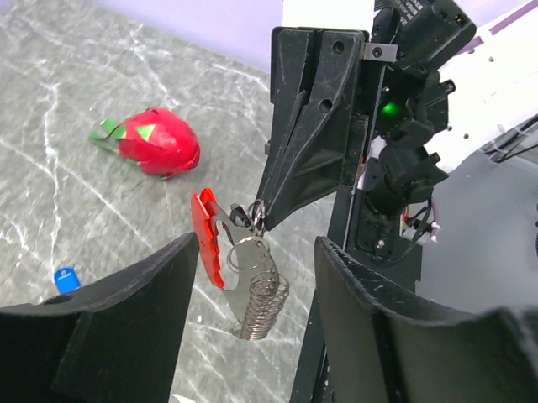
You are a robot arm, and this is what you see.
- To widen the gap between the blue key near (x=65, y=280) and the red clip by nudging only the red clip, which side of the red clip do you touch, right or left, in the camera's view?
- Left.
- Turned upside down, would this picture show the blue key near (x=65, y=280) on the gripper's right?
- Yes.
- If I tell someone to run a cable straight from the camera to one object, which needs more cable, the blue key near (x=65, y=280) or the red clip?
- The blue key.
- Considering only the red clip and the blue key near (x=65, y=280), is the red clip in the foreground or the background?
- The foreground.
